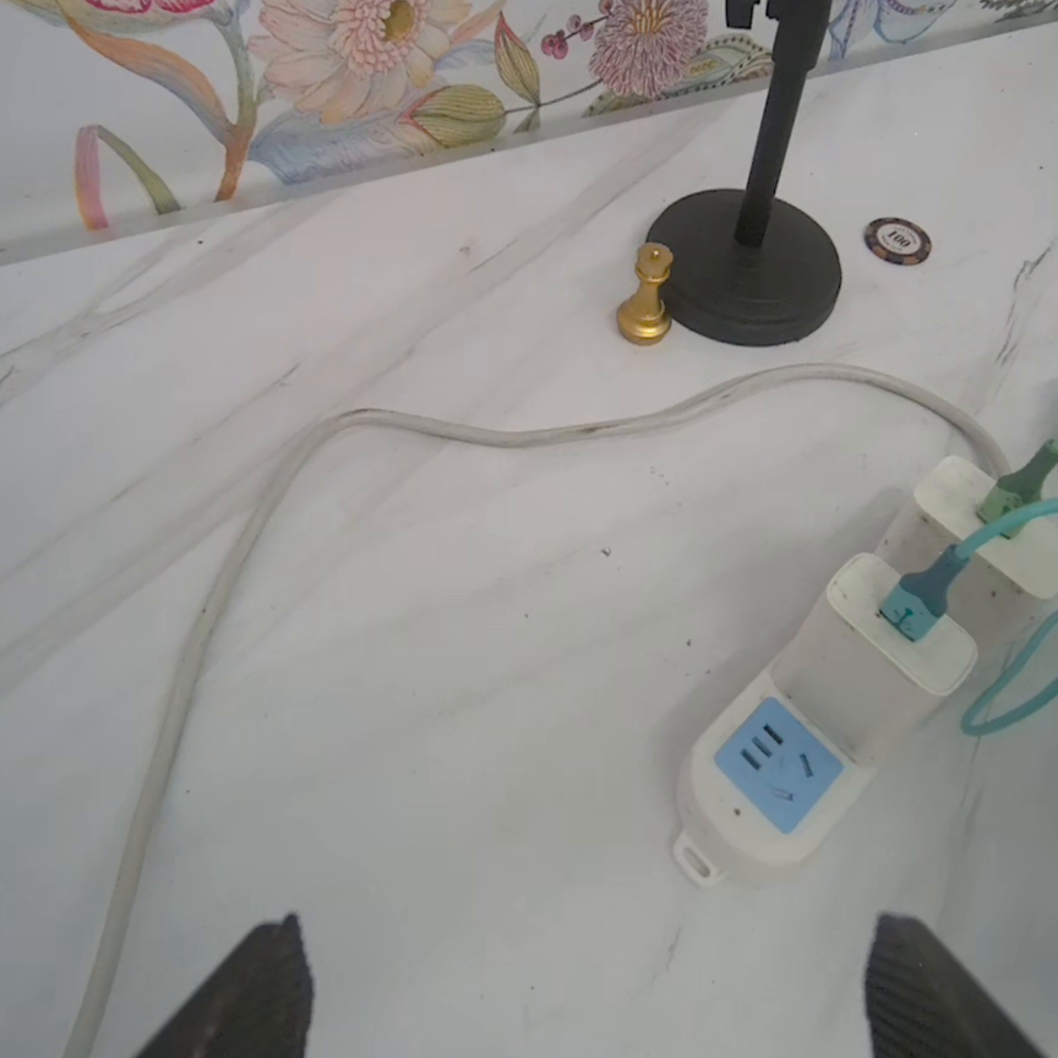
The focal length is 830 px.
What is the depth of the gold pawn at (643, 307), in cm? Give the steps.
True size ≈ 4.8 cm
Opposite edges: (643, 344), (645, 244)
Size in the image = √((645 - 643)² + (344 - 244)²) = 100 px
Depth = focal length × true size / size in the image = 830 × 4.8 / 100 = 39.8 cm
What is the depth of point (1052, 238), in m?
0.518
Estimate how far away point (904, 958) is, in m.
0.087
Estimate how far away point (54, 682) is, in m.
0.309
